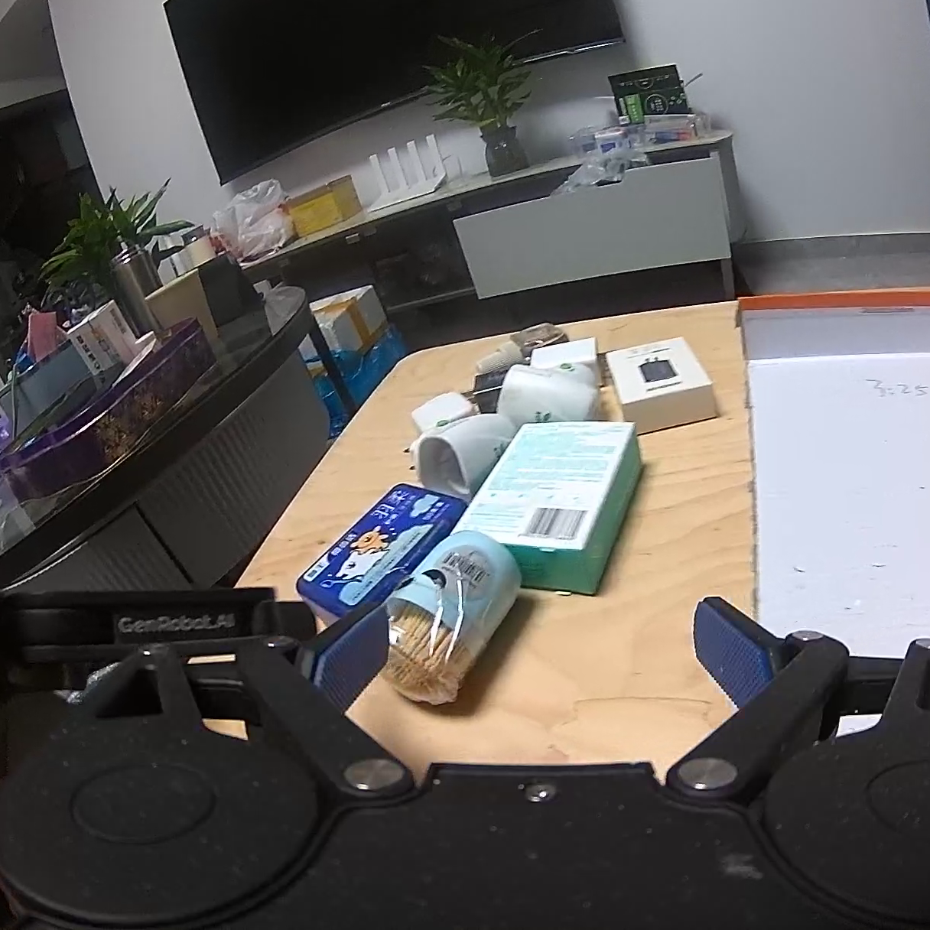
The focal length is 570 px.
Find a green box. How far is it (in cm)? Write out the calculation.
Pixel: (567, 494)
Endpoints: (492, 471), (623, 522)
Apparent size = √((623 - 492)² + (522 - 471)²) = 141 px
True size ≈ 7.2 cm
Depth = focal length × true size / apparent size = 570 × 7.2 / 141 = 29.1 cm
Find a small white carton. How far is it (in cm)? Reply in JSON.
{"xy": [659, 383], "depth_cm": 33.7}
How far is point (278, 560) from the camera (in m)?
0.336
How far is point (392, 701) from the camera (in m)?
0.229
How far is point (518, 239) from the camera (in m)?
1.175
